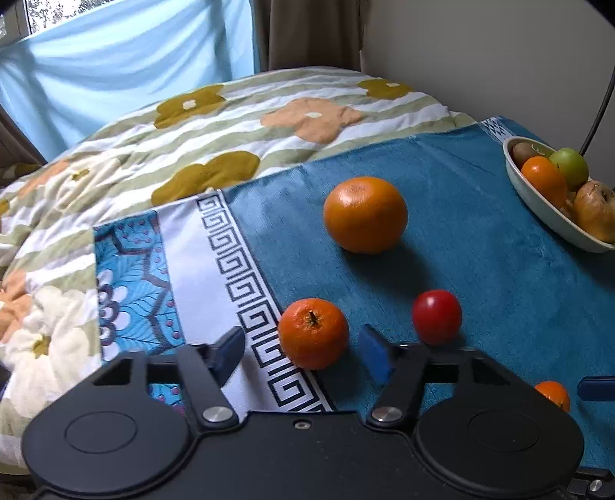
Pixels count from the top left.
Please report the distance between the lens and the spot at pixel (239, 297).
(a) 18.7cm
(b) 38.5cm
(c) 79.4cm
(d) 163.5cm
a

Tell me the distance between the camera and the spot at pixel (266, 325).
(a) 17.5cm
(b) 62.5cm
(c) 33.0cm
a

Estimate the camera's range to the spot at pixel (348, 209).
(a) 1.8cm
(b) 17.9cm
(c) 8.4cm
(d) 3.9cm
b

